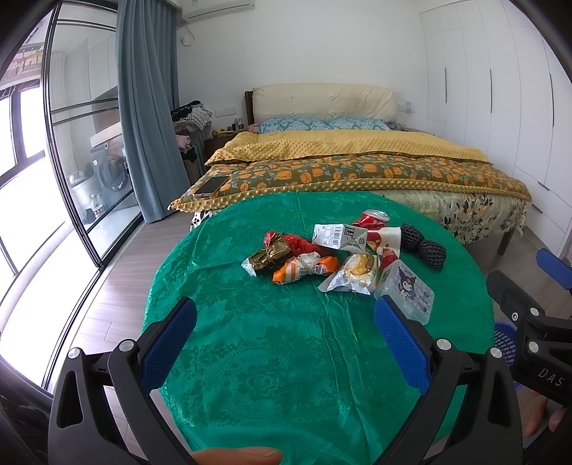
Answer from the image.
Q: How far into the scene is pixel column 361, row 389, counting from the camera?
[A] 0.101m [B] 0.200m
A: B
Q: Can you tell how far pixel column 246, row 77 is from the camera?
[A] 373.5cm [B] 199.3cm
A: B
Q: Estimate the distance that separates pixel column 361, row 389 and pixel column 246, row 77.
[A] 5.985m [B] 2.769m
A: B
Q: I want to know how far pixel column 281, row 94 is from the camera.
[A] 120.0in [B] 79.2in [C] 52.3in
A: B
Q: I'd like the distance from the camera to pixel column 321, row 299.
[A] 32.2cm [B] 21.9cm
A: A
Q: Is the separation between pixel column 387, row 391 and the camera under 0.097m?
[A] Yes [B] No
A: B
